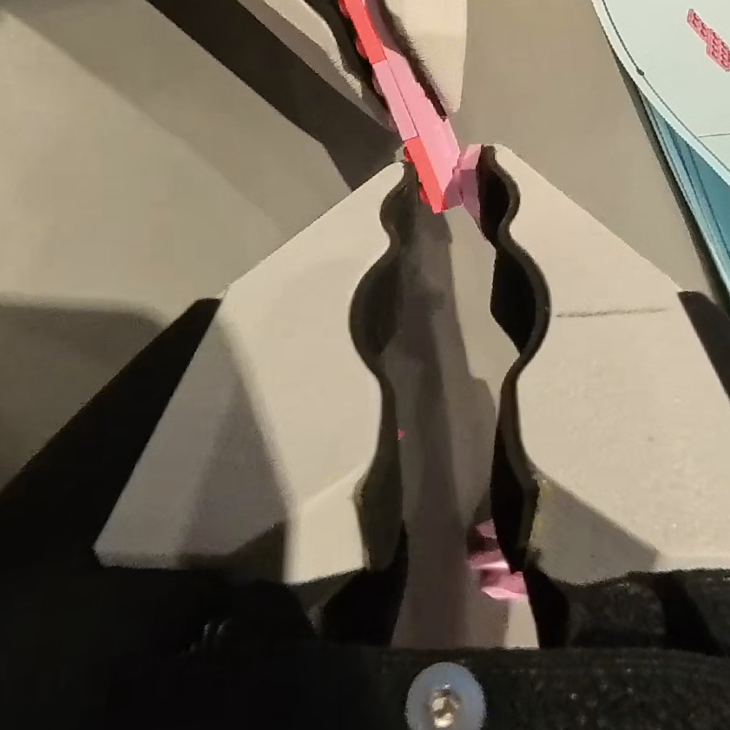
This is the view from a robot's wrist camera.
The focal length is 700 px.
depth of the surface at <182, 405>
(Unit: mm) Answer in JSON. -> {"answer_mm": 85}
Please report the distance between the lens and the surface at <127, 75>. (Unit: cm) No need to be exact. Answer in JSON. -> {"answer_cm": 15}
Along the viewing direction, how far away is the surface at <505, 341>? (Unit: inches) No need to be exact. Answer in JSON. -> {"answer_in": 7}
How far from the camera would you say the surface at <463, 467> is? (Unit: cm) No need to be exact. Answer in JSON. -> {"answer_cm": 17}
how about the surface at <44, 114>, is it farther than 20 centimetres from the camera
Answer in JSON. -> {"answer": false}
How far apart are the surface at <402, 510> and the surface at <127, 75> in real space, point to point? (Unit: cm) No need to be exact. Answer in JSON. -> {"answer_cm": 11}
